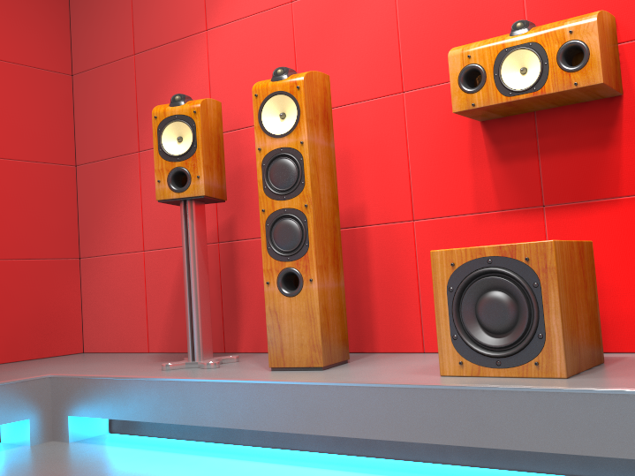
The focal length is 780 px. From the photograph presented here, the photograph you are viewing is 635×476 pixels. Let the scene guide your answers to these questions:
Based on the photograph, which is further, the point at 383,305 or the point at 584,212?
the point at 383,305

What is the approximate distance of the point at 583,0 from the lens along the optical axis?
2644mm

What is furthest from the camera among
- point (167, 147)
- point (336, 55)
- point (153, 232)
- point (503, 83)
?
point (153, 232)

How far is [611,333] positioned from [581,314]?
1.48 ft

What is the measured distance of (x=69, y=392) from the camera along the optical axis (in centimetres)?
294

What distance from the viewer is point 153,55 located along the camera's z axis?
3834 mm

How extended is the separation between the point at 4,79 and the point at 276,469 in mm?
2572

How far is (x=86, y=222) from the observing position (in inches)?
162

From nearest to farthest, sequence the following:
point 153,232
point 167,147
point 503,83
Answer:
point 503,83, point 167,147, point 153,232

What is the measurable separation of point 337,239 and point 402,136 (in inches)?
20.9

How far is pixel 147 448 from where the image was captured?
2.75 meters

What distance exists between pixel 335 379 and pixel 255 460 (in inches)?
15.1

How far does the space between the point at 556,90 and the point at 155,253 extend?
2.11 m

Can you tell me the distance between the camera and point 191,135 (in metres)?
2.96

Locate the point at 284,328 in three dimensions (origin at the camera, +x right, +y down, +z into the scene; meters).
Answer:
(-0.11, 0.30, 2.65)

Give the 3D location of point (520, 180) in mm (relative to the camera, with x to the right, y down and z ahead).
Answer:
(709, -201, 2764)

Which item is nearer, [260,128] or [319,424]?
[319,424]

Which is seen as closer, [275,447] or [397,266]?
[275,447]

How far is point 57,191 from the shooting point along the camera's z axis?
4.06 m

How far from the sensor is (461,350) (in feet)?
7.30

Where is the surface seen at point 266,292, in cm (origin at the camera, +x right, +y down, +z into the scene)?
(-18, 19, 269)

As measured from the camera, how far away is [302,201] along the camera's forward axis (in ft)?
8.66

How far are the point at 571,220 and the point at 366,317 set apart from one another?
89 centimetres
